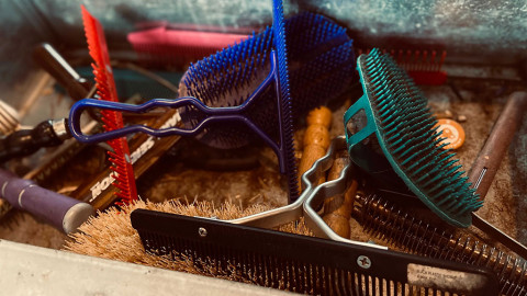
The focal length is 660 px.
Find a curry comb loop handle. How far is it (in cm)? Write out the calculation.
Pixel: (178, 131)
Opposite edges: (68, 122), (279, 115)
Size in pixels = sqrt((279 - 68)^2 + (122 - 115)^2) = 211 px
True size ≈ 14.7 cm
Distance = focal length * true size / size in pixels = 660 * 14.7 / 211 = 46.0 cm
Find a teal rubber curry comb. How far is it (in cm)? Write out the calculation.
Pixel: (407, 141)
Opposite edges: (357, 63), (464, 225)
Size in pixels = sqrt((464 - 357)^2 + (225 - 63)^2) = 194 px
True size ≈ 12.2 cm
Distance = focal length * true size / size in pixels = 660 * 12.2 / 194 = 41.5 cm
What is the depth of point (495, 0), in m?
0.485
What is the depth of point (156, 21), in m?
0.590
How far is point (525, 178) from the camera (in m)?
0.481
